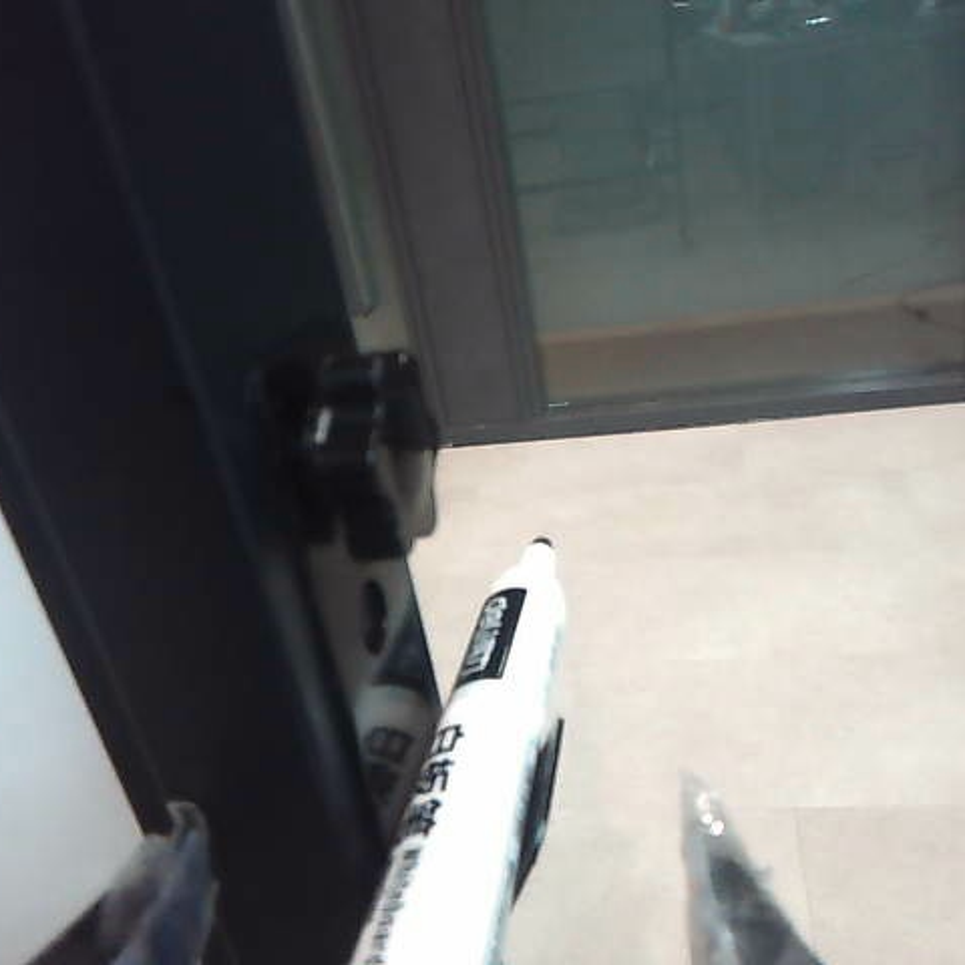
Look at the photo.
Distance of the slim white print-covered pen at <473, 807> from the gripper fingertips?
0.5 inches
